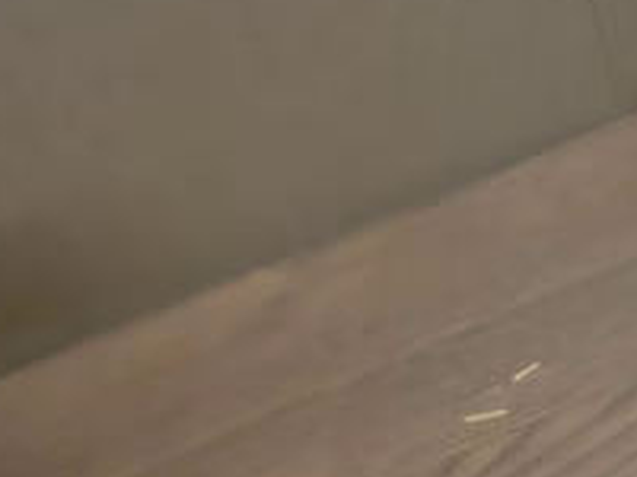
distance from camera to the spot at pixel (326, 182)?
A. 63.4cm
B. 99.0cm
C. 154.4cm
A.

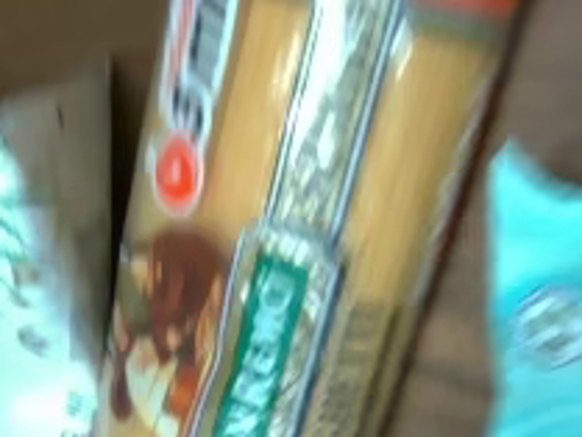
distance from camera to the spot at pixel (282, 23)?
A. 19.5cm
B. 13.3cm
A.

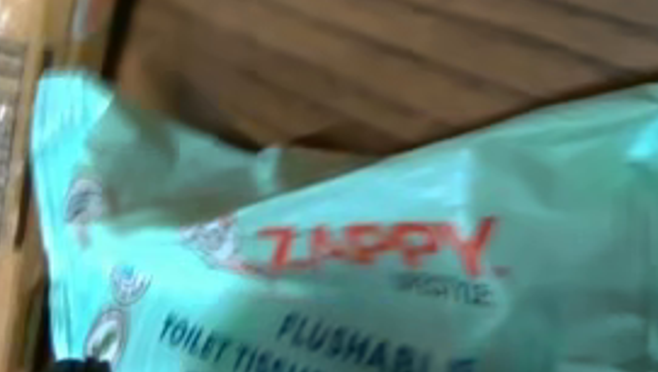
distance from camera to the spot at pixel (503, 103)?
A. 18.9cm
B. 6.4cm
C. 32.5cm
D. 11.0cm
D.

